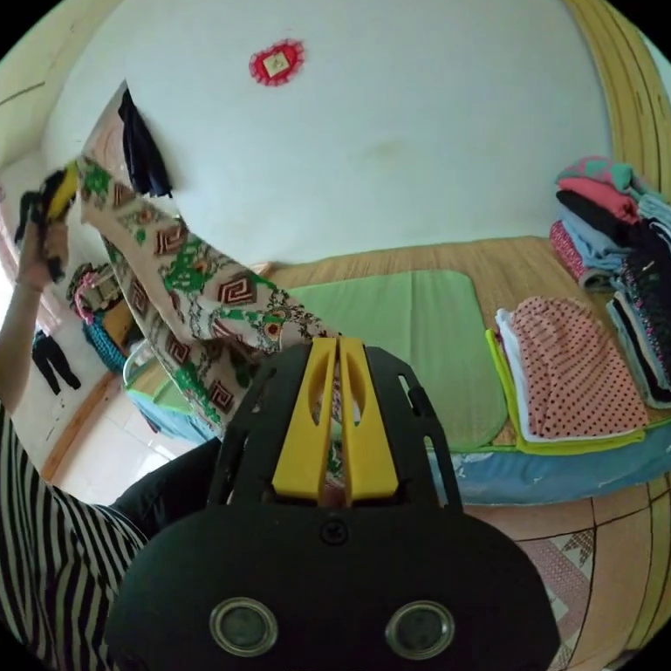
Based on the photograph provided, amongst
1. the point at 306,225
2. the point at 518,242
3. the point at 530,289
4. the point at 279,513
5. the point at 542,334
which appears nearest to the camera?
the point at 279,513

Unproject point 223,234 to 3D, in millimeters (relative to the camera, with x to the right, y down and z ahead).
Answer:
(-760, -696, 1504)

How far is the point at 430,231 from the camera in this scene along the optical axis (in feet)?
3.780

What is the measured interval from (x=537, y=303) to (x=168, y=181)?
2176 mm

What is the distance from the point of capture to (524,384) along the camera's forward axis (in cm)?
43.0

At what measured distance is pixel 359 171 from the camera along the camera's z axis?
1058mm

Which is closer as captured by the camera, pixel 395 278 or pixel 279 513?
pixel 279 513

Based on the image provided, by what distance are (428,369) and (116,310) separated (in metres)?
3.133

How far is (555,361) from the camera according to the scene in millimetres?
415

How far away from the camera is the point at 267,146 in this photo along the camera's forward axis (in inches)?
42.10

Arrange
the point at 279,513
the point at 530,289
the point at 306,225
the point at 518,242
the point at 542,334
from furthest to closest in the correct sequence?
1. the point at 306,225
2. the point at 518,242
3. the point at 530,289
4. the point at 542,334
5. the point at 279,513

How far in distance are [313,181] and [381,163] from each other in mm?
364

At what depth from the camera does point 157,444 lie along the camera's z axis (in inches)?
55.13

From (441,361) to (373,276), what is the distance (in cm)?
58.5

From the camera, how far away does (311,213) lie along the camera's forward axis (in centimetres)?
127.1

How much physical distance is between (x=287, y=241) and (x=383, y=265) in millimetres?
639

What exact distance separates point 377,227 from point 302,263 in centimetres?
51.6

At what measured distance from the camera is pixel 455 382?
1.797 feet

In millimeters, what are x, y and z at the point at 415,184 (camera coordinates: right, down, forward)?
(384, -728, 1024)

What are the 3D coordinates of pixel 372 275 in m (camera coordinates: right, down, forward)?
(0.165, -0.272, 1.085)

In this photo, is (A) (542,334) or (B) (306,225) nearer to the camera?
(A) (542,334)

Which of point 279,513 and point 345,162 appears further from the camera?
point 345,162

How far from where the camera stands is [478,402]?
1.618 ft
